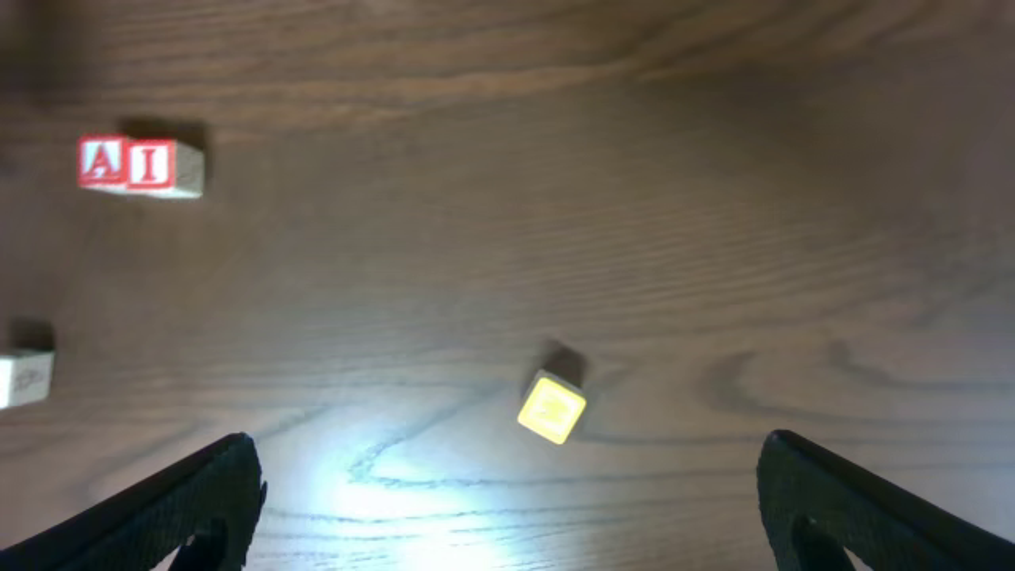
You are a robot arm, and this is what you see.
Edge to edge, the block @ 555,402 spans three centimetres.
